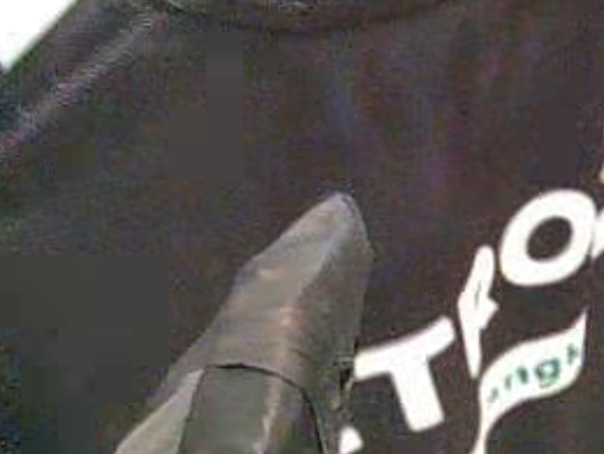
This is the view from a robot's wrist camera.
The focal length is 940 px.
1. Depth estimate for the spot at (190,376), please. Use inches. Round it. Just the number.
3
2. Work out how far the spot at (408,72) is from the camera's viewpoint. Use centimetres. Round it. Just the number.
23
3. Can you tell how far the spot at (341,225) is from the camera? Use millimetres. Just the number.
102
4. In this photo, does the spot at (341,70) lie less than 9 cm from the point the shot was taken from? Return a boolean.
false
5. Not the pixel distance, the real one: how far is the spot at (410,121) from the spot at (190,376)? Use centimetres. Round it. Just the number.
17
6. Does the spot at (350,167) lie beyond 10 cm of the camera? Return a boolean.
true
